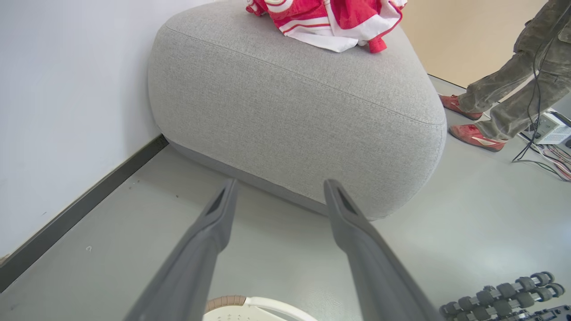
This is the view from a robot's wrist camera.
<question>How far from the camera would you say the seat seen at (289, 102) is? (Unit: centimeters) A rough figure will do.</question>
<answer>Roughly 33 centimeters.</answer>
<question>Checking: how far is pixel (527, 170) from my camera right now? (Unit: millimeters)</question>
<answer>1016 millimeters.</answer>
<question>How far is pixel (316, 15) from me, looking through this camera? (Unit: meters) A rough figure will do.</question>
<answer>Looks like 0.33 meters.</answer>
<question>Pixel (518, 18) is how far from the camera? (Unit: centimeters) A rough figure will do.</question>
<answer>About 125 centimeters.</answer>
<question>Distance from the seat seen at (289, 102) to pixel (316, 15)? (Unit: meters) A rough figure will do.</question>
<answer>0.14 meters</answer>
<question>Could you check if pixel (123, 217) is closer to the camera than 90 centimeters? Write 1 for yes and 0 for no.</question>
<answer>1</answer>
